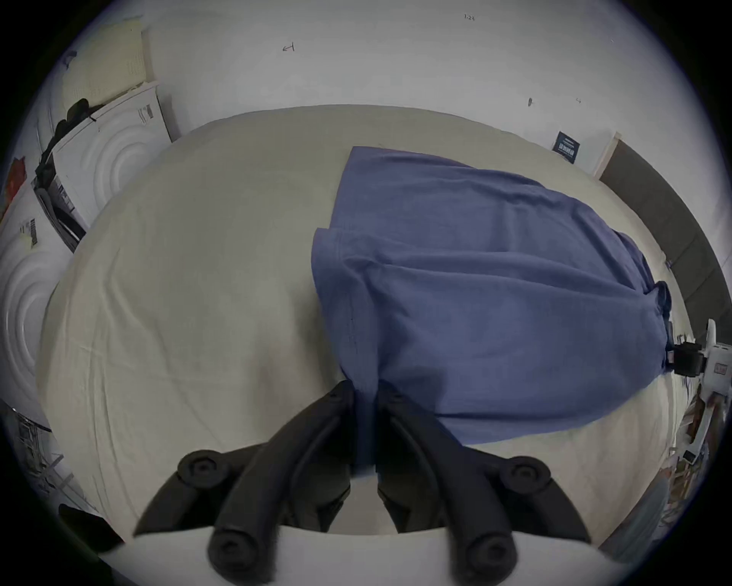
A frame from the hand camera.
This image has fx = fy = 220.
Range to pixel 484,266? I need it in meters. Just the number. 0.191
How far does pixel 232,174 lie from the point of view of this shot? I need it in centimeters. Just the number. 25.2
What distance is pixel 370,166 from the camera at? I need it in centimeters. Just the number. 26.6
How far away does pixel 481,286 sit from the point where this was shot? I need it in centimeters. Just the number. 18.2
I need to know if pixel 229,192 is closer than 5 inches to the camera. no
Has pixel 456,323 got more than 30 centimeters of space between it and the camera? no
